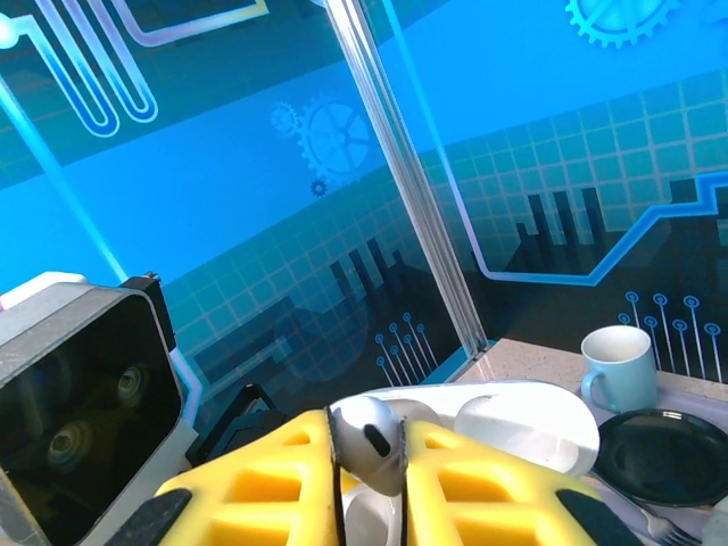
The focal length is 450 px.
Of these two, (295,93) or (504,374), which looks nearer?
(295,93)

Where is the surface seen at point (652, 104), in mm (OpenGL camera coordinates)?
(324, 196, -498)

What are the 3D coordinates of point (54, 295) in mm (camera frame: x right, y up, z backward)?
(-67, -4, -95)

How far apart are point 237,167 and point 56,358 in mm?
635

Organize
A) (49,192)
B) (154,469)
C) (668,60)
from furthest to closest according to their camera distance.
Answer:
1. (49,192)
2. (668,60)
3. (154,469)

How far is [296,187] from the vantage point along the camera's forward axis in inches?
28.66

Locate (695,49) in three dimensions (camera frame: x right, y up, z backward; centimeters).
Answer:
(33.4, 23.1, -44.6)

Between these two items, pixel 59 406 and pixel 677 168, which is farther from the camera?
pixel 677 168

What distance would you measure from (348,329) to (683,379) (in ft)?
1.681

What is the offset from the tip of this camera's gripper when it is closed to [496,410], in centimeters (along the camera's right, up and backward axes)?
(2.7, 0.5, -0.5)

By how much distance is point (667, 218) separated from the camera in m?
0.548

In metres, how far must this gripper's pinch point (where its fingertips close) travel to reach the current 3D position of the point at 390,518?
0.024

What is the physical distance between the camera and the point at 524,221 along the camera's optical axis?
28.12 inches

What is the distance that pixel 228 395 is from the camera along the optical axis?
67.9 cm

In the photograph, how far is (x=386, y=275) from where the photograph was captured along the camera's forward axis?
32.90 inches

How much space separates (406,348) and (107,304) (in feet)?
2.638

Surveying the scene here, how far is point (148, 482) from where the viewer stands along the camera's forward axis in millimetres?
121

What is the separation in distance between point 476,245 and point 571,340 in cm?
23.5

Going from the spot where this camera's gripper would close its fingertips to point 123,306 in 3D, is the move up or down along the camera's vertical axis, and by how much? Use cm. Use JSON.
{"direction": "up", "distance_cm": 2.8}

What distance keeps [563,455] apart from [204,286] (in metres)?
0.628

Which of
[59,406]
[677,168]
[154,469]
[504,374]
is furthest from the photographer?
[504,374]

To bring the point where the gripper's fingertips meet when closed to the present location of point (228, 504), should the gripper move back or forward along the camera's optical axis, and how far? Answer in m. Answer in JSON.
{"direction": "back", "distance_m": 0.033}

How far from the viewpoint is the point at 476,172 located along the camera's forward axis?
2.433ft

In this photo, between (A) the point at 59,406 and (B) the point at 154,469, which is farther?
(B) the point at 154,469

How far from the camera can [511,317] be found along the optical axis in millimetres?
854

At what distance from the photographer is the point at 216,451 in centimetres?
13.7

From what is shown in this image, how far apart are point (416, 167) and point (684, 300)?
469 millimetres
